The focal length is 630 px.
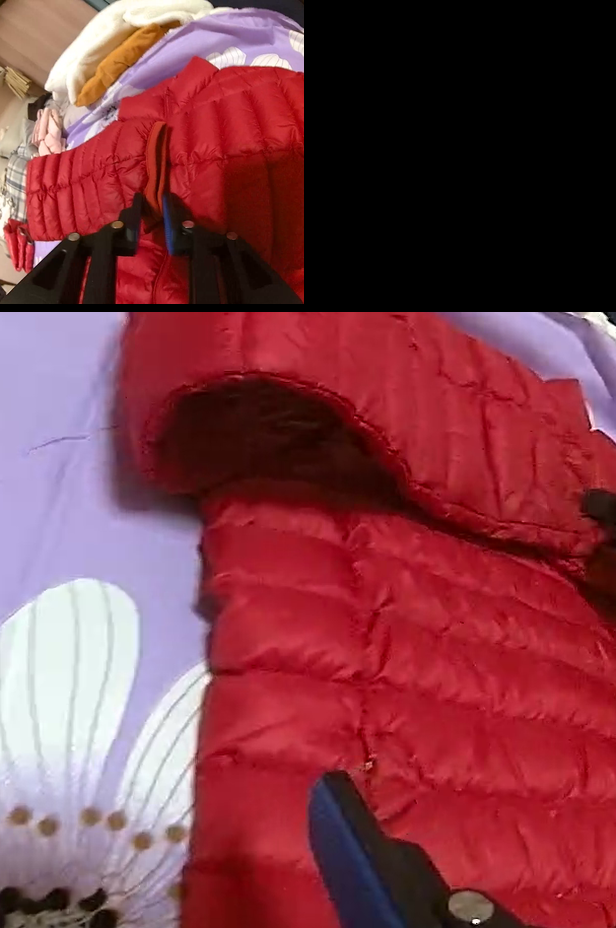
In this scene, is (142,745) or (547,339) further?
(547,339)

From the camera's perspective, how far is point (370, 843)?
9.6 centimetres

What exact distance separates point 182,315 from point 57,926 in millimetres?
212

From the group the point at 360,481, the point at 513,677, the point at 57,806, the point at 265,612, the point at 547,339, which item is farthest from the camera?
the point at 547,339

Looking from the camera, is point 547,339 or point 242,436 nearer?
point 242,436

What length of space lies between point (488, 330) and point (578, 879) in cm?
46.9

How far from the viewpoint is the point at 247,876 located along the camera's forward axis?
6.29 inches

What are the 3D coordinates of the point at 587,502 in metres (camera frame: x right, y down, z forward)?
(0.161, -0.064, 0.323)

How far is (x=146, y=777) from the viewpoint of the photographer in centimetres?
18.0

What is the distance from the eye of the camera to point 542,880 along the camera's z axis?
0.187 meters

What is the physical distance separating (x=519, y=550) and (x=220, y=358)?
0.188 m

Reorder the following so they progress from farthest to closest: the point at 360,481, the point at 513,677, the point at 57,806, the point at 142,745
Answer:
the point at 360,481 → the point at 513,677 → the point at 142,745 → the point at 57,806

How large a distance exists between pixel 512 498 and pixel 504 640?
0.258 ft

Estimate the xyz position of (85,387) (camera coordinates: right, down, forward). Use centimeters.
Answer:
(-10.7, -11.9, 28.4)

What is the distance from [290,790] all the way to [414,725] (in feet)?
0.168

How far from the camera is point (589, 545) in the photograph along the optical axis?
0.324 m

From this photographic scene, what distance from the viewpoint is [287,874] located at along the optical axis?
164mm

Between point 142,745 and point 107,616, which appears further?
point 107,616

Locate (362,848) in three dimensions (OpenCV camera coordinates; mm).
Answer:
(10, 36, 96)

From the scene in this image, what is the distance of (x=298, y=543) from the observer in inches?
9.32

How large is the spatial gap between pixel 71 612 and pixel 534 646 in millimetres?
191

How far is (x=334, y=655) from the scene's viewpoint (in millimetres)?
210

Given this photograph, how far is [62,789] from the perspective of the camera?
166mm
